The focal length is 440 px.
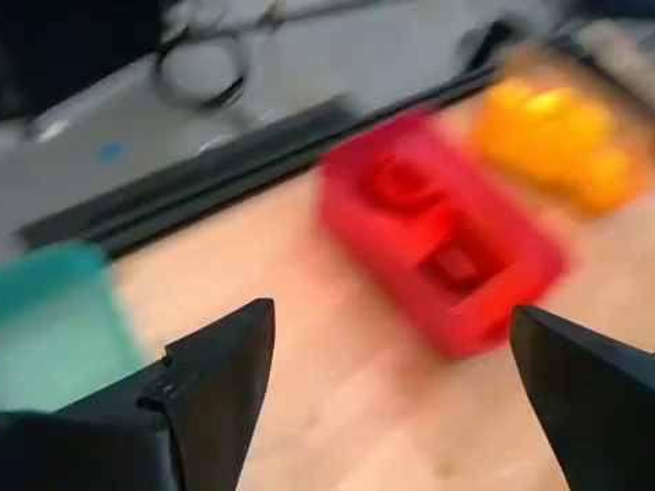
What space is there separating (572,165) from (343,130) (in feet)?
0.791

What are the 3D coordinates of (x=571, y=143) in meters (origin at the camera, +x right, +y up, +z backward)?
(0.256, 0.107, -0.449)

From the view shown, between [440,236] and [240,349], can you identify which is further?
[440,236]

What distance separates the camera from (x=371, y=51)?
6.313 feet

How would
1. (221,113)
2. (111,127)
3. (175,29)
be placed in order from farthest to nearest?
(175,29) → (221,113) → (111,127)

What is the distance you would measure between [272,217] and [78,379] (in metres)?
0.173

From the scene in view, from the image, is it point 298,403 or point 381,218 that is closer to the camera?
point 298,403

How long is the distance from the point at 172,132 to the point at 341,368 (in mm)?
1317

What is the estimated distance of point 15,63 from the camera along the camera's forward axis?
1.165m

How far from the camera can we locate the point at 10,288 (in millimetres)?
249

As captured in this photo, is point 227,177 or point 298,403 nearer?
point 298,403

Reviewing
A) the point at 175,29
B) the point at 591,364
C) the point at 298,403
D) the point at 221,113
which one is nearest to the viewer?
the point at 591,364

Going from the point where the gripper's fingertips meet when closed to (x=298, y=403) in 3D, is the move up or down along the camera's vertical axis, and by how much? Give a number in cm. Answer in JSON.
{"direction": "down", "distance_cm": 8.5}

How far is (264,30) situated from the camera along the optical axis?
181.3 cm

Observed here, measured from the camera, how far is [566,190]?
0.454 meters

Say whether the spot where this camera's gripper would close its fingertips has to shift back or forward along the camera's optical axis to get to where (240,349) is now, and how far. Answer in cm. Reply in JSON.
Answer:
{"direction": "back", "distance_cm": 2.6}

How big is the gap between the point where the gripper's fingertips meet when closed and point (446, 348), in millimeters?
228

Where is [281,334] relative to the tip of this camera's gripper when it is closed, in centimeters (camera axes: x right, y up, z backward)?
(-4.9, -4.3, -20.7)

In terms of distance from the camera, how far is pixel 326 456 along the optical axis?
0.923 feet

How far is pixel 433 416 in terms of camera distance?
1.018 feet

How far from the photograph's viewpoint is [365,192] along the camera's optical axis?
0.384 m

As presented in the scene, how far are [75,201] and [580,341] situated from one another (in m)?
1.391

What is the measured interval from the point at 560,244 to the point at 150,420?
345 mm

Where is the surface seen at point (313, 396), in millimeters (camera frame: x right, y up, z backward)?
(-9, -102, -299)

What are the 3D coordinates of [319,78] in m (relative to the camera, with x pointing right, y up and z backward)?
(-0.027, 0.656, -1.746)

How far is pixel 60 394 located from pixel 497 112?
0.437 metres

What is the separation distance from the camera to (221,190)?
1.138ft
